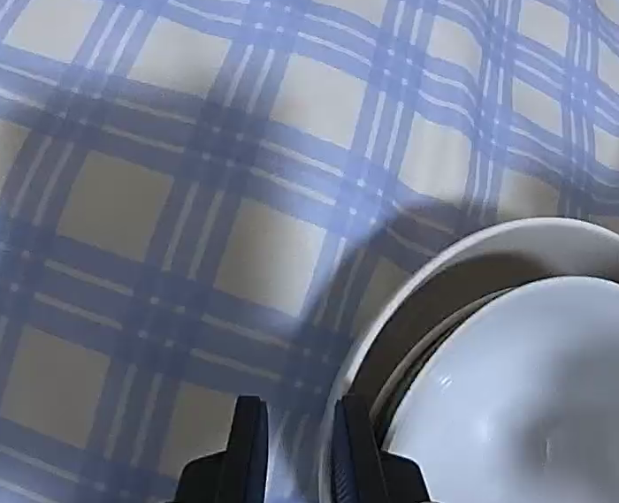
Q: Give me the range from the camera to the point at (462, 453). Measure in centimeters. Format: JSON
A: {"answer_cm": 13.5}
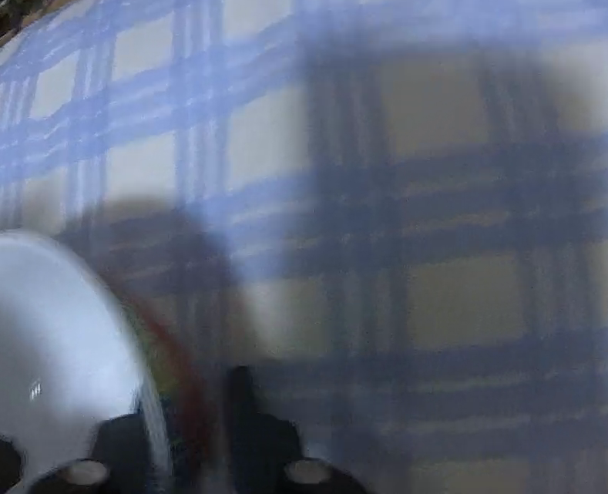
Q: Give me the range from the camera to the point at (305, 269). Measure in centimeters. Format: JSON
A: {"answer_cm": 12.7}
